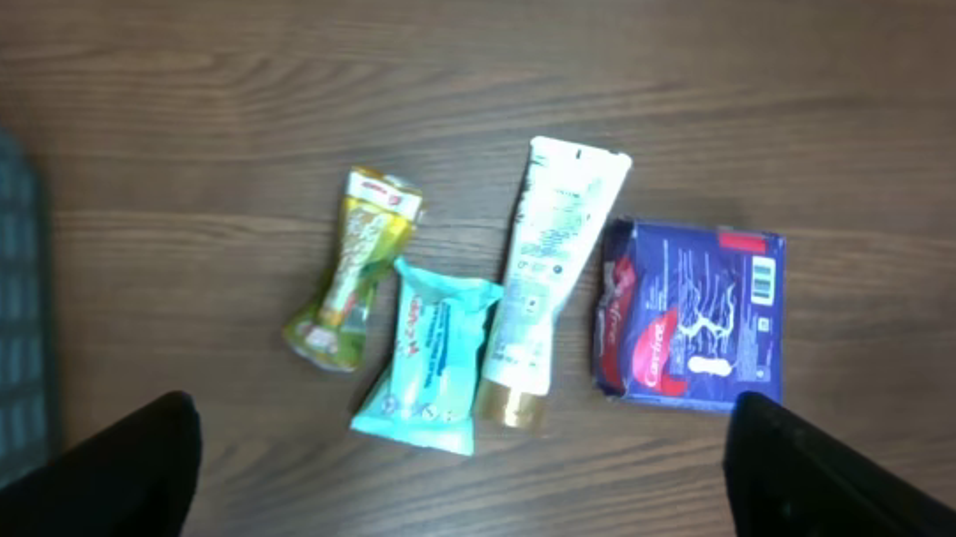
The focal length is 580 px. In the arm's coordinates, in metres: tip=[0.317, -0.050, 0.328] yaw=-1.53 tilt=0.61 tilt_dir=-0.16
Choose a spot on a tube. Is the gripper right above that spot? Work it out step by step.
Tube: at (575, 173)
Where the gripper would land: (387, 328)
Offset right in the picture: about 0.137 m
Offset up in the picture: about 0.116 m
Picture right, in the arm's axes = (cos(yaw), sin(yaw)) = (cos(-1.53), sin(-1.53)) = (0.041, -0.999)
Picture up, in the arm's axes = (-sin(yaw), cos(yaw)) = (0.999, 0.041)
Move = offset right * picture right + offset up * picture up = 0.137 * (0.041, -0.999) + 0.116 * (0.999, 0.041) = (0.122, -0.132) m
Goal = tip + move = (0.317, -0.050) + (0.122, -0.132) = (0.439, -0.182) m
Length of the move = sqrt(0.122^2 + (-0.132)^2) = 0.180 m
Lined up (within 0.02 m)? 0.180 >= 0.02, so no
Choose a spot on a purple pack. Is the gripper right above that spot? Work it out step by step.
Purple pack: at (691, 304)
Where the gripper would land: (387, 328)
Offset right in the picture: about 0.202 m
Offset up in the picture: about 0.020 m
Picture right, in the arm's axes = (cos(yaw), sin(yaw)) = (cos(-1.53), sin(-1.53)) = (0.041, -0.999)
Picture up, in the arm's axes = (-sin(yaw), cos(yaw)) = (0.999, 0.041)
Move = offset right * picture right + offset up * picture up = 0.202 * (0.041, -0.999) + 0.020 * (0.999, 0.041) = (0.028, -0.201) m
Goal = tip + move = (0.317, -0.050) + (0.028, -0.201) = (0.345, -0.251) m
Length of the move = sqrt(0.028^2 + (-0.201)^2) = 0.203 m
Lined up (within 0.02 m)? 0.203 >= 0.02, so no
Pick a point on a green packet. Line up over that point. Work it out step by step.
Green packet: at (417, 405)
Where the gripper would land: (387, 328)
Offset right in the picture: about 0.021 m
Offset up in the picture: about -0.050 m
Picture right, in the arm's axes = (cos(yaw), sin(yaw)) = (cos(-1.53), sin(-1.53)) = (0.041, -0.999)
Picture up, in the arm's axes = (-sin(yaw), cos(yaw)) = (0.999, 0.041)
Move = offset right * picture right + offset up * picture up = 0.021 * (0.041, -0.999) + (-0.050) * (0.999, 0.041) = (-0.049, -0.023) m
Goal = tip + move = (0.317, -0.050) + (-0.049, -0.023) = (0.268, -0.073) m
Length of the move = sqrt((-0.049)^2 + (-0.023)^2) = 0.054 m
Lined up to begin with (within 0.02 m)? 0.054 >= 0.02, so no
